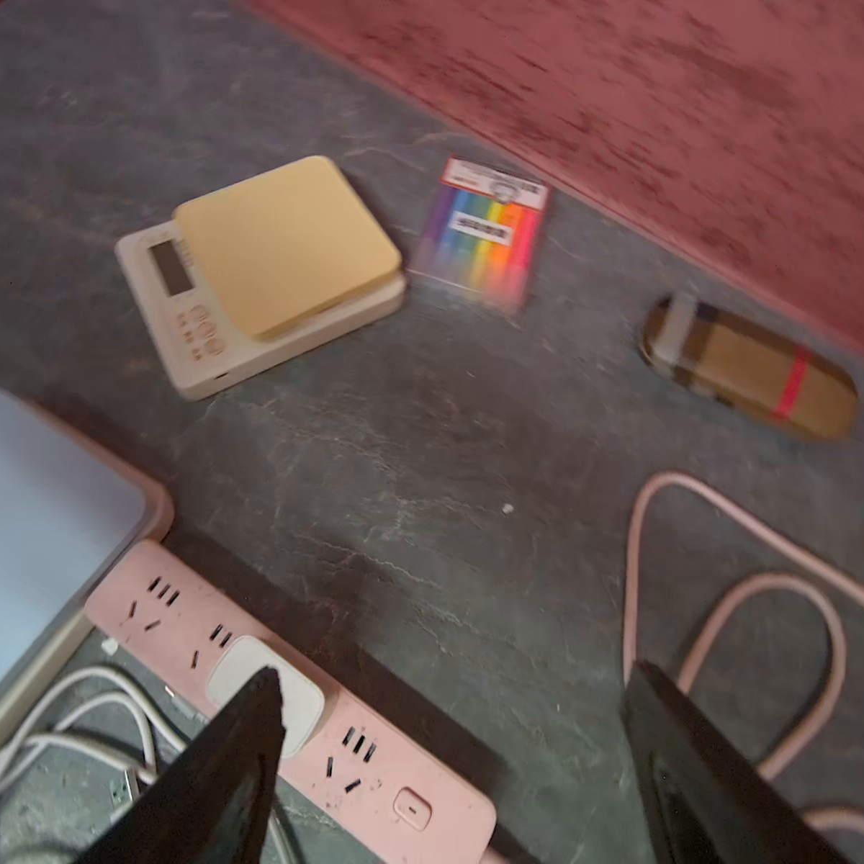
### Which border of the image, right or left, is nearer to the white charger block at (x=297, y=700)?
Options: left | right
left

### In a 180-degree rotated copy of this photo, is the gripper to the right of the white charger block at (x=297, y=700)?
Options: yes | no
no

